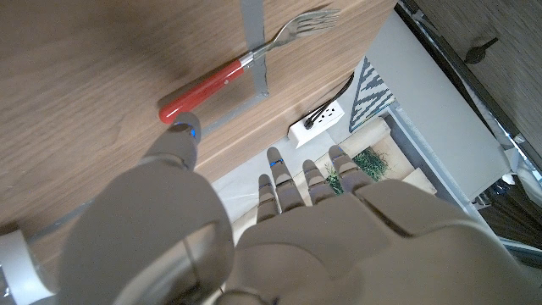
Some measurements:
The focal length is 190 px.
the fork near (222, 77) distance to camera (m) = 0.165
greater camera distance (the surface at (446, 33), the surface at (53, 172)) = surface at (446, 33)
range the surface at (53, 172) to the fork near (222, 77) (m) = 0.161
